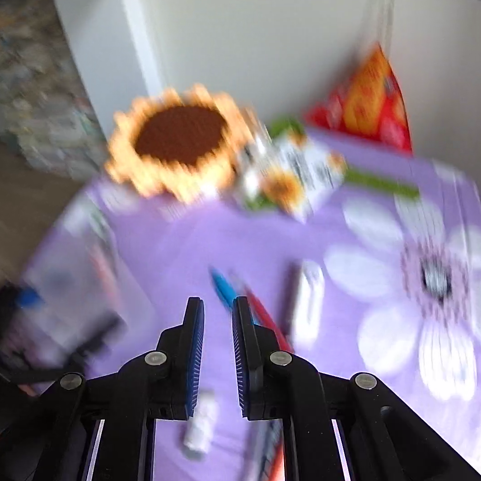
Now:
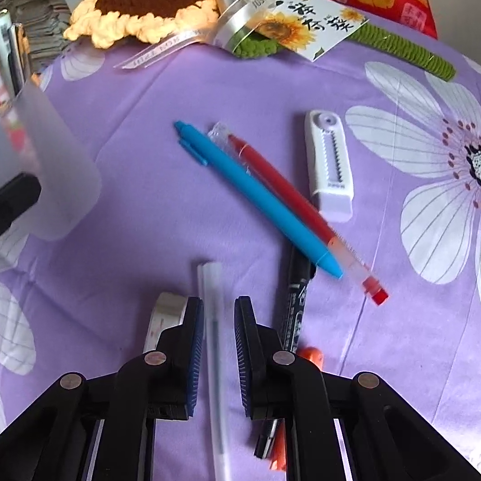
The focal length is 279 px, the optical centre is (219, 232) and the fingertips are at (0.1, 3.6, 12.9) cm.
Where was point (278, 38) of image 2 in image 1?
[278, 197]
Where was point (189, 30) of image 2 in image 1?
[209, 183]
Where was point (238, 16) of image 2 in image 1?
[248, 176]
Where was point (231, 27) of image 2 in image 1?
[243, 190]
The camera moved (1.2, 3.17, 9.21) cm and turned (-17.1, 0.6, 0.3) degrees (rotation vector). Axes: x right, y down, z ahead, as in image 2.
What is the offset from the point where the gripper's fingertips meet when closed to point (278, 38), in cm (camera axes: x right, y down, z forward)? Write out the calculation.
In image 1: (278, 197)
Lens distortion: too large to triangulate
Depth ≈ 18.1 cm
Right of the camera ≈ 4.8 cm
Down from the camera ≈ -15.6 cm
Offset = (right, down, depth) - fingertips = (4.8, -15.6, 18.1) - (0.1, 3.6, 12.9) = (4.7, -19.2, 5.2) cm
If I closed now, would that point be between the fingertips? no
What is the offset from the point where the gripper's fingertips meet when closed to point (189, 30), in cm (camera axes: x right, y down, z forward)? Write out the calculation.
In image 1: (209, 183)
Lens distortion: too large to triangulate
Depth ≈ 20.1 cm
Right of the camera ≈ -2.7 cm
Down from the camera ≈ -18.1 cm
Offset = (right, down, depth) - fingertips = (-2.7, -18.1, 20.1) - (0.1, 3.6, 12.9) = (-2.8, -21.7, 7.2) cm
If I closed now, would that point be between the fingertips? no
